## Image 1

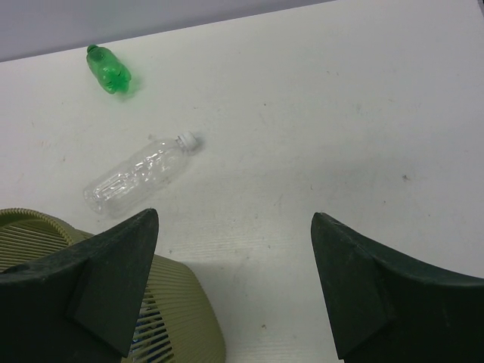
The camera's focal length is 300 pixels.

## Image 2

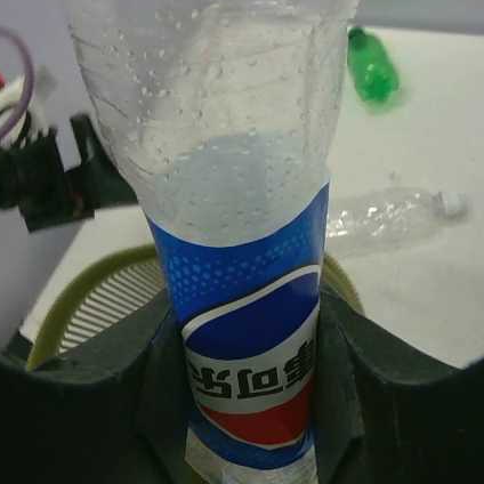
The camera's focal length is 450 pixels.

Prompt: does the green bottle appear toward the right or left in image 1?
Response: left

